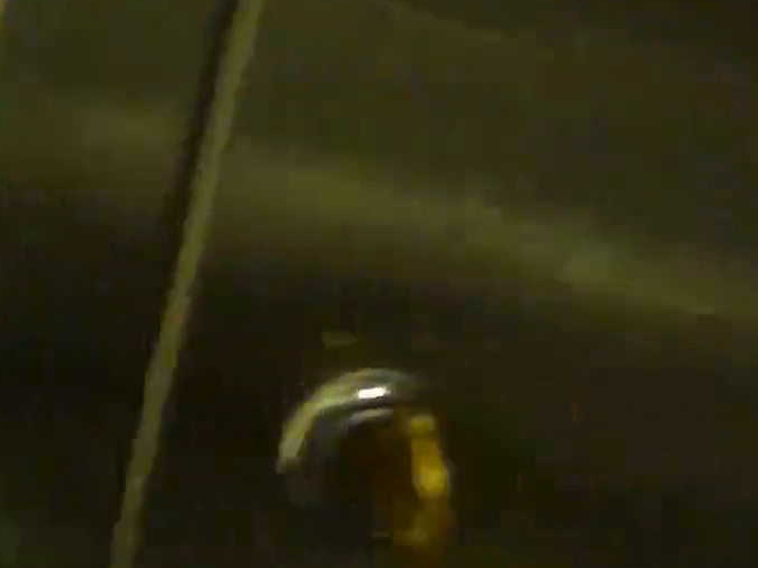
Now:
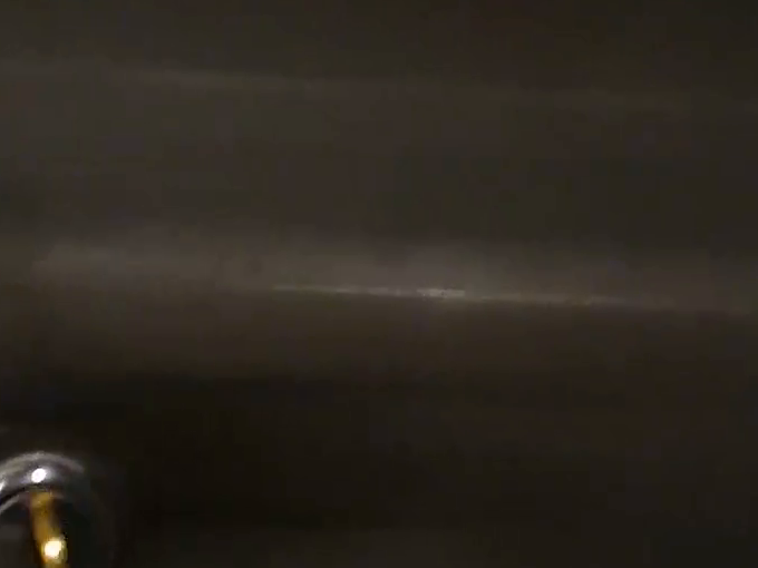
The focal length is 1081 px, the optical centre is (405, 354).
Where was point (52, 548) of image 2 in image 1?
[371, 486]
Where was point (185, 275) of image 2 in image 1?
[552, 239]
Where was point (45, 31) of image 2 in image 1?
out of view
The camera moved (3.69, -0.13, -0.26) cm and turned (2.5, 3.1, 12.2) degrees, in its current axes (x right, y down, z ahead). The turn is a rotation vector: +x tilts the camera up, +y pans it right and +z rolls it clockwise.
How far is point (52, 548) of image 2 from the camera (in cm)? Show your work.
Match in image 1: (371, 486)
Lens distortion: small
Corrected for the turn = (371, 486) rotated by (-2.5, -3.1, -12.2) degrees = (346, 545)
Parallax in x = 346 - 52 = 294 px
Pixels from centre = 346 - 405 = -59 px
Depth = (focal length × move right - pixels from centre × move ahead) / parallax = (1081 × 3.69 - (-59) × (-0.26)) / 294 = (3988.89 - 15.34) / 294 = 3973.55 / 294 = 13.5 cm
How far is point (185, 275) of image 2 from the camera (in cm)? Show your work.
Match in image 1: (552, 239)
Lens distortion: small
Corrected for the turn = (552, 239) rotated by (-2.5, -3.1, -12.2) degrees = (470, 265)
Parallax in x = 470 - 185 = 285 px
Pixels from centre = 470 - 405 = 65 px
Depth = (focal length × move right - pixels from centre × move ahead) / parallax = (1081 × 3.69 - 65 × (-0.26)) / 285 = (3988.89 - (-16.9)) / 285 = 4005.79 / 285 = 14.1 cm
